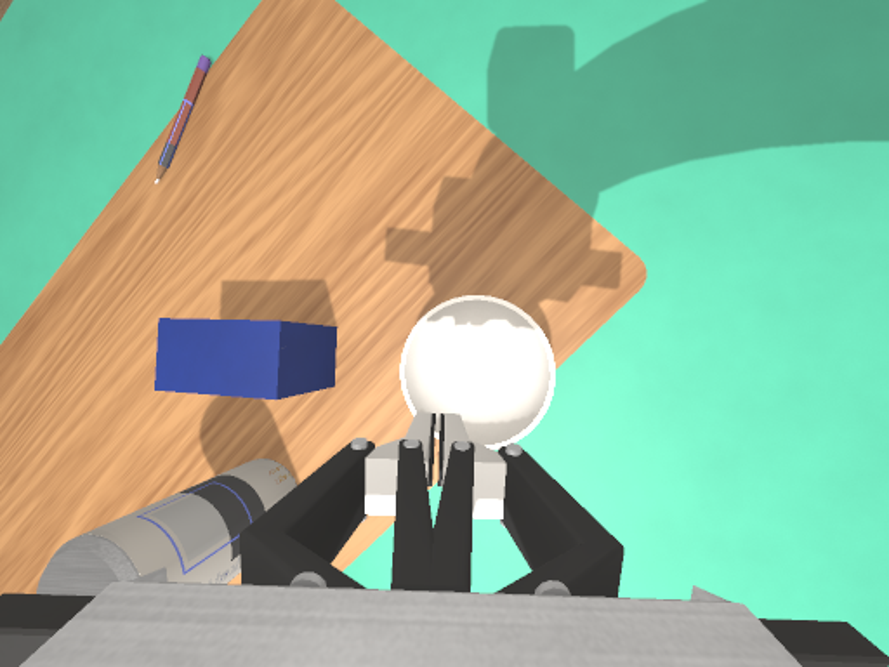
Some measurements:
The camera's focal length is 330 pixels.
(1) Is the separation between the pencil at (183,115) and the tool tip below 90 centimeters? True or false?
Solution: True.
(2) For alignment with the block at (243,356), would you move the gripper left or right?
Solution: Left.
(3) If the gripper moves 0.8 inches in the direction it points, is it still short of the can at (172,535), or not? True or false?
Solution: True.
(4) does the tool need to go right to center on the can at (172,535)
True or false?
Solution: False.
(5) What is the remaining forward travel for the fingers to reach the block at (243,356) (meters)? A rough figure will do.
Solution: About 0.08 meters.
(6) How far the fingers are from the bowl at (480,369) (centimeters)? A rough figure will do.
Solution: About 11 centimeters.
